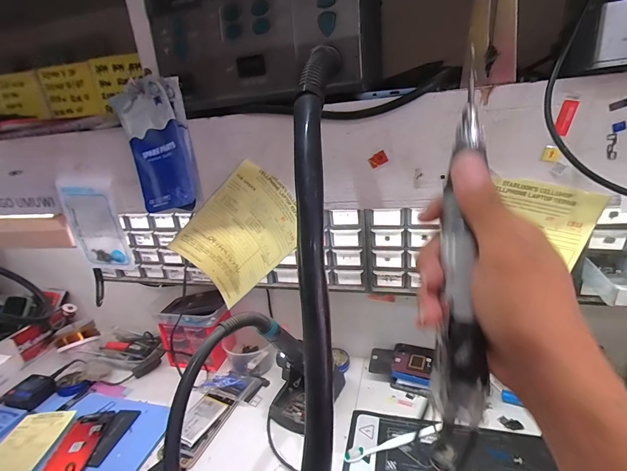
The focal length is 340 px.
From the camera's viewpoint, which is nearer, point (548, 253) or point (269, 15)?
point (548, 253)

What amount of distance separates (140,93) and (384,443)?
60.4 centimetres

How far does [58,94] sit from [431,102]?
57.6 cm

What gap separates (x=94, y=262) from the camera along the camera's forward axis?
435mm

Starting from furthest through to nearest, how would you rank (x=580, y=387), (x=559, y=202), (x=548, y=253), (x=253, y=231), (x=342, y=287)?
1. (x=342, y=287)
2. (x=253, y=231)
3. (x=559, y=202)
4. (x=548, y=253)
5. (x=580, y=387)

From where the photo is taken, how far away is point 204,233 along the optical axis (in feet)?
1.225

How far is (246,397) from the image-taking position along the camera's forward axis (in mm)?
674

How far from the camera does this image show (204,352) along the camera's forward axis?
1.316 ft

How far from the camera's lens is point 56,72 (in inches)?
20.96

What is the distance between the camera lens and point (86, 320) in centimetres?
91.0

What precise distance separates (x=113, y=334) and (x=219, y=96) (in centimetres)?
83.2

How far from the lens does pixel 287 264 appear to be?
579 mm

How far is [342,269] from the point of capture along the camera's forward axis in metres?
0.567

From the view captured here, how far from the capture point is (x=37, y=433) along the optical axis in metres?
0.628

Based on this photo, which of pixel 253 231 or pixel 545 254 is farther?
pixel 253 231

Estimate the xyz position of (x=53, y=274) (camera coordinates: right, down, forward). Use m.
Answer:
(-0.664, 0.099, 0.863)

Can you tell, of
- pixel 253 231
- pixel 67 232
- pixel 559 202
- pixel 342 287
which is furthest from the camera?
pixel 342 287

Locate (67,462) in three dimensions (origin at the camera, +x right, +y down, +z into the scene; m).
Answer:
(-0.415, 0.382, 0.571)

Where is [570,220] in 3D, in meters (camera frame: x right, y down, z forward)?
(0.213, -0.012, 0.281)

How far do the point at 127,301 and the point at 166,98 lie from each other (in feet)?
2.537

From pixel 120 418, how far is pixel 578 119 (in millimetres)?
818

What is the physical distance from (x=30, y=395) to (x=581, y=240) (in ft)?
3.206

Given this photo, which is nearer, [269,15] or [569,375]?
[569,375]
